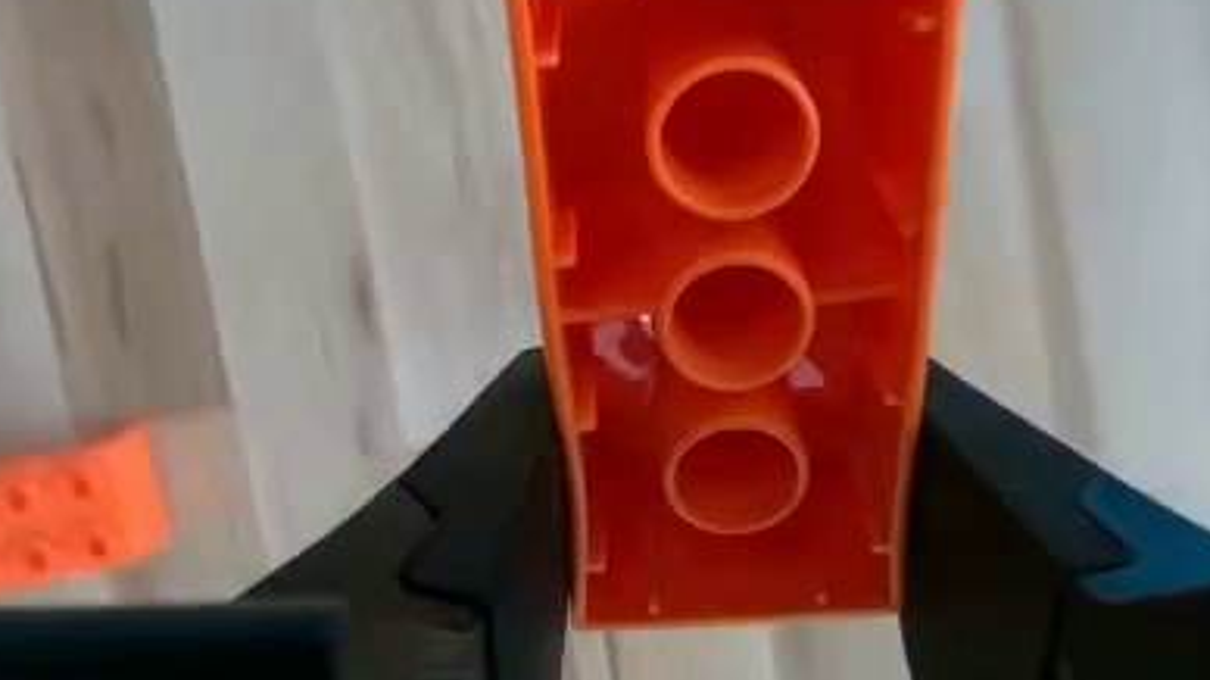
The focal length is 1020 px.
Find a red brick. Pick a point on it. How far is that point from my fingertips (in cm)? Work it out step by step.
Where the fingertips would meet: at (715, 393), depth ≈ 10.9 cm
Red brick: at (740, 251), depth ≈ 8.1 cm
Forward = object depth − fingertip depth = 8.1 − 10.9 = -2.8 cm
Right of the fingertips ≈ -0.1 cm
Down from the fingertips ≈ -1.6 cm
Total distance = √(forward² + right² + down²) = √((-2.8)² + (-0.1)² + (-1.6)²) = 3.2 cm
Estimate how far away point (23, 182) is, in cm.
26.9
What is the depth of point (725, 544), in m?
0.095
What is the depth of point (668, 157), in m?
0.079
